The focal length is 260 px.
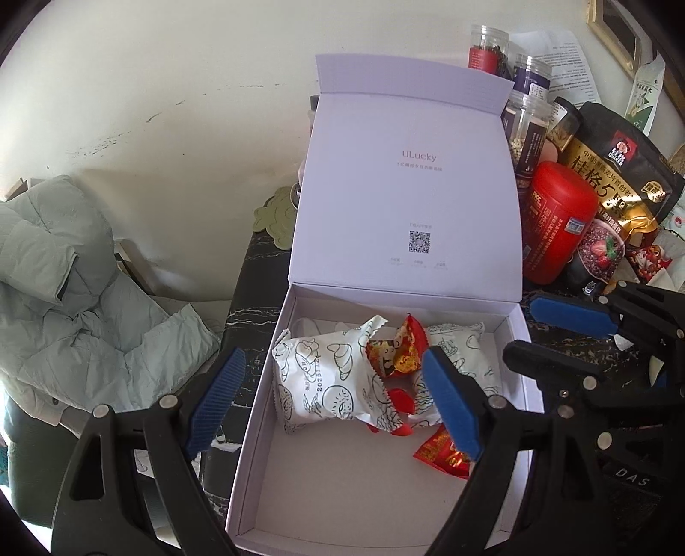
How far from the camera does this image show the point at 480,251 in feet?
0.71

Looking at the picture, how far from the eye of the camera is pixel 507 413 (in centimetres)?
6.0

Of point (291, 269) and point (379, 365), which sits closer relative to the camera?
point (379, 365)

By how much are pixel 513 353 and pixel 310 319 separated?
0.20 m

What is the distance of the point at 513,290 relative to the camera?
21.0 cm

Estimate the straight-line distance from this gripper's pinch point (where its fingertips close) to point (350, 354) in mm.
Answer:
32

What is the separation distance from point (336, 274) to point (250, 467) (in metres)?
0.17

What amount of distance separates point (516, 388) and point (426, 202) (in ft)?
0.64

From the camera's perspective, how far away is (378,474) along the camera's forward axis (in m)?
0.17

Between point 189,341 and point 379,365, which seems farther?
point 189,341

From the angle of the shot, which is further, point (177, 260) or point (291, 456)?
point (177, 260)

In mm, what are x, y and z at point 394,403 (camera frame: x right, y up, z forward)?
(44, -93, 171)

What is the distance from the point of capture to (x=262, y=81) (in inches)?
12.26

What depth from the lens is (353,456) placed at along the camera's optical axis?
0.18m

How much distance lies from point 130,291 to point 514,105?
846 millimetres

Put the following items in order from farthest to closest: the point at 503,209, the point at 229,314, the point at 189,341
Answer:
the point at 189,341 → the point at 229,314 → the point at 503,209

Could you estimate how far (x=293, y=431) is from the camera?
193 millimetres

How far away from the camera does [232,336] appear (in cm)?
26.2

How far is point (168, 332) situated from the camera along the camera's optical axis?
49.2cm

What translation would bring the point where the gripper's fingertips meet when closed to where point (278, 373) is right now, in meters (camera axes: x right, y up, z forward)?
(-0.041, -0.039, 0.052)

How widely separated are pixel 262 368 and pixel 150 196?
0.47m

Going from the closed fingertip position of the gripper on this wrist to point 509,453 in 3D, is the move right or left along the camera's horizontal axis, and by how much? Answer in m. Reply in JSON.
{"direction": "right", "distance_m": 0.045}

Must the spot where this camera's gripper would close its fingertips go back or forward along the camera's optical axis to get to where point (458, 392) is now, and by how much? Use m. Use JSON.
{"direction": "back", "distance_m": 0.055}

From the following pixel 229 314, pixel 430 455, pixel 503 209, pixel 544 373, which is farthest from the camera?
pixel 229 314

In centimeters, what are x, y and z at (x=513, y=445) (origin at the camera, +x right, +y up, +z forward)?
(4.8, -4.6, 4.7)

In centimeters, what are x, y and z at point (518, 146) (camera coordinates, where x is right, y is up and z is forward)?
(21.5, 15.0, 22.5)

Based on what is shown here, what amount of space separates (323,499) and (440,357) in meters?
0.16
